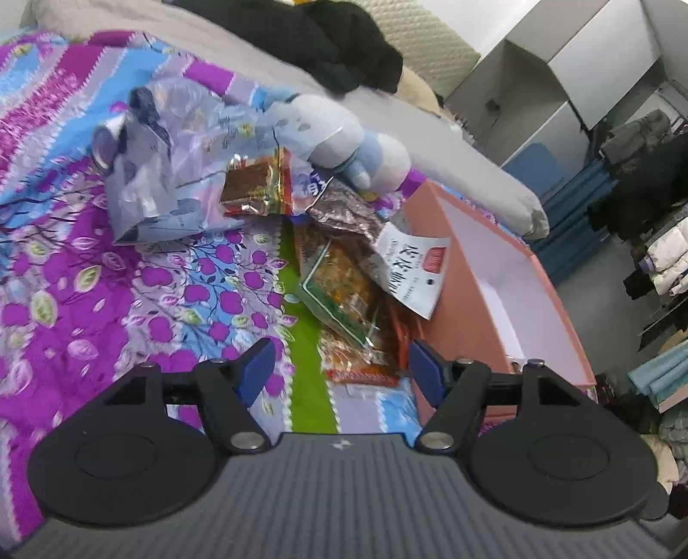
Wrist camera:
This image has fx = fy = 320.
Calculate the distance from the surface at (216, 188) to the white wardrobe seen at (581, 65). In metres, please.
Looks like 2.201 m.
Calculate the distance from the surface at (574, 187) to the surface at (255, 29). In metres, please.
Looks like 2.617 m.
Calculate the distance from the surface at (585, 162) to the surface at (549, 296). In metres, please.
Looks like 2.302 m.
Calculate the distance from the surface at (385, 292) to the surface at (80, 393). In metres, please.
Looks like 0.321 m.
